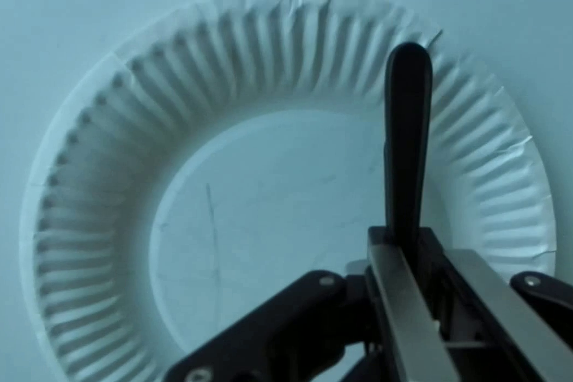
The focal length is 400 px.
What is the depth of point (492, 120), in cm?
17.1
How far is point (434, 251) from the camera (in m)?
0.147
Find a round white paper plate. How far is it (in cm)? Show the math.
Location: (205, 194)
Endpoints: (20, 243), (509, 98)
Size in the image = √((509 - 20)² + (243 - 98)²) = 510 px
Actual size ≈ 20.5 cm
Depth = focal length · actual size / size in the image = 400 · 20.5 / 510 = 16.1 cm
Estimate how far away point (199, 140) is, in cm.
16.8
